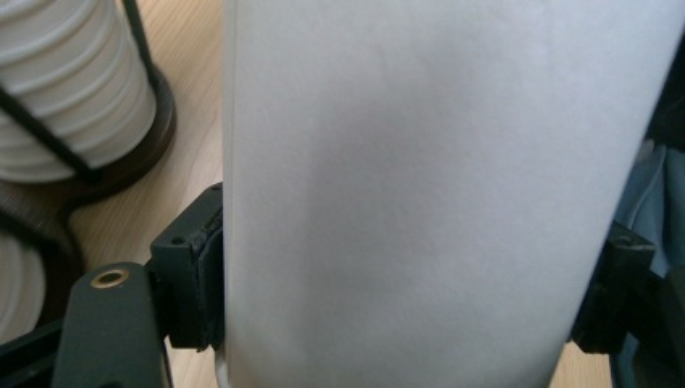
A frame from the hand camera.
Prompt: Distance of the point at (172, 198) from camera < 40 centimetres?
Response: yes

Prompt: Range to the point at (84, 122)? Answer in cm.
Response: ~14.5 centimetres

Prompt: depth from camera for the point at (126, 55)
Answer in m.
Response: ~0.156 metres

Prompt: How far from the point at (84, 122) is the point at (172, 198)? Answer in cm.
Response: ~5.4 centimetres

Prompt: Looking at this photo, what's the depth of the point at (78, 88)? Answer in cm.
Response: ~13.4 centimetres

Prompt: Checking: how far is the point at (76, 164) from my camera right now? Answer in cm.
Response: ~15.4 centimetres

